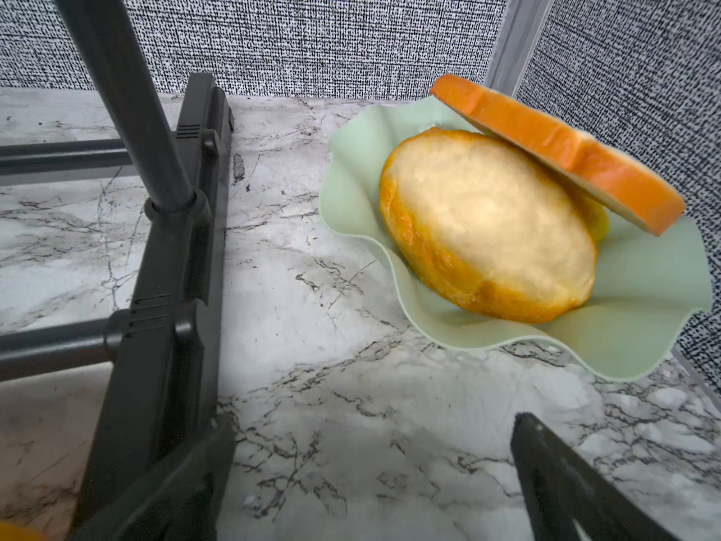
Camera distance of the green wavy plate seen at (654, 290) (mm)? 145 mm
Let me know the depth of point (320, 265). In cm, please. 20.8 cm
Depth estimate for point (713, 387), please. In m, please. 0.220 m
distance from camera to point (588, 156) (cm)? 12.0 cm
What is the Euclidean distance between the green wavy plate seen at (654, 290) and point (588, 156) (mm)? 80 mm
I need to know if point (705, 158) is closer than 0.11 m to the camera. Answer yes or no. no
